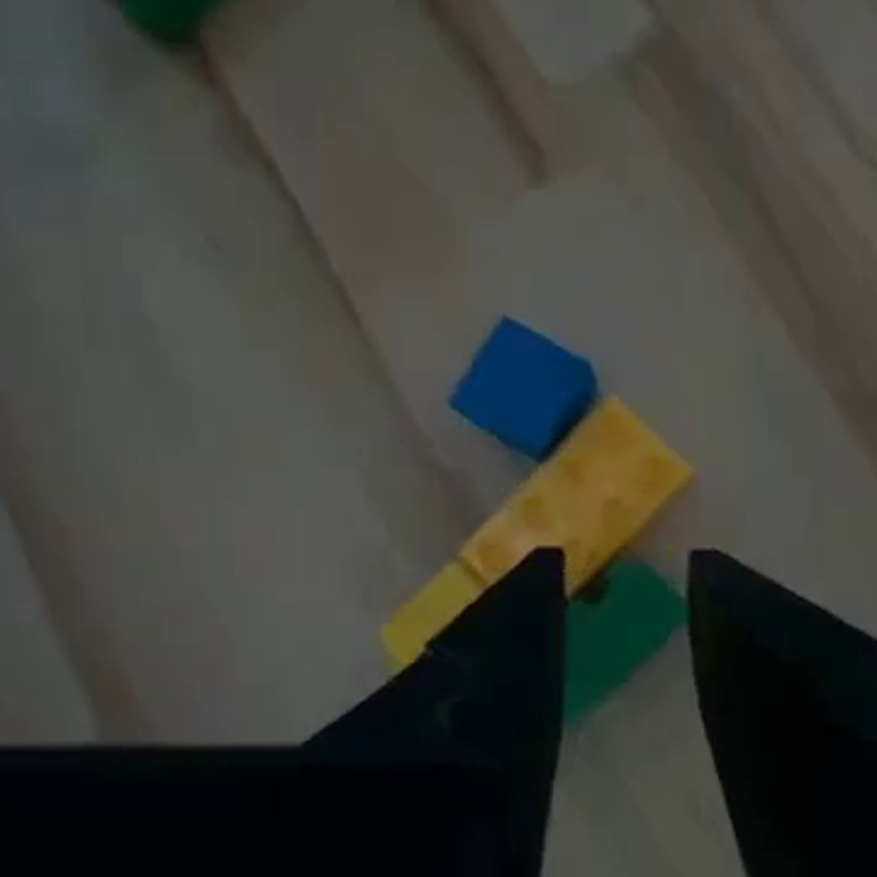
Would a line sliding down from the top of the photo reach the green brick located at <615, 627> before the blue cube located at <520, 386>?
no

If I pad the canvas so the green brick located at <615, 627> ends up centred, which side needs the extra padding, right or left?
right

